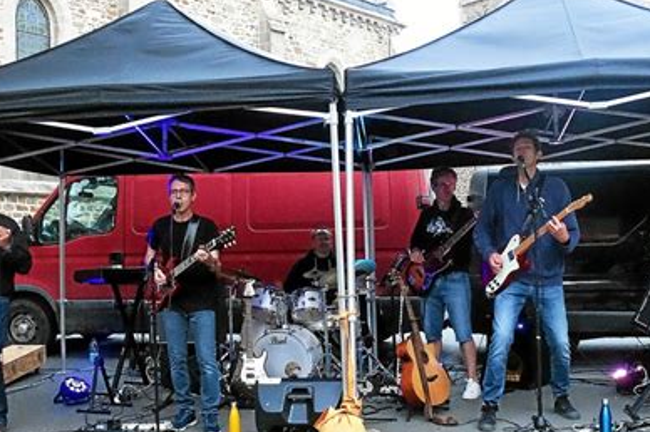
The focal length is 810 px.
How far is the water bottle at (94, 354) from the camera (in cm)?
685.7
